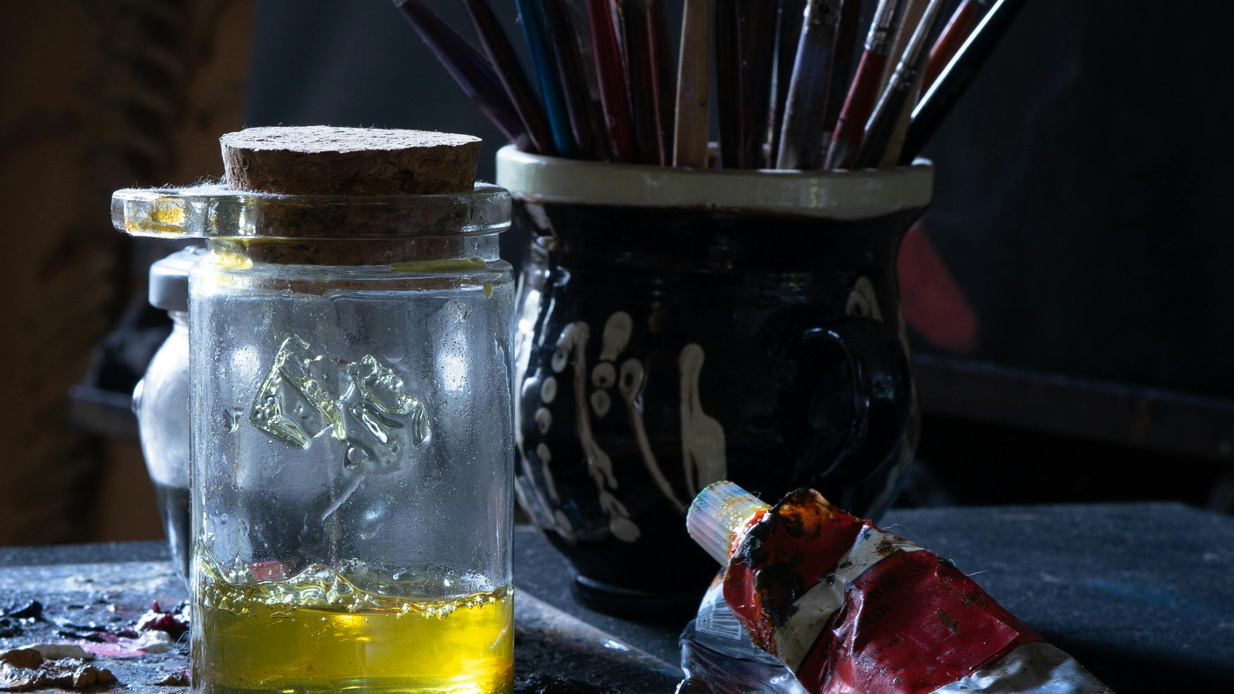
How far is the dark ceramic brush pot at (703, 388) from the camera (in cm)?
74.6
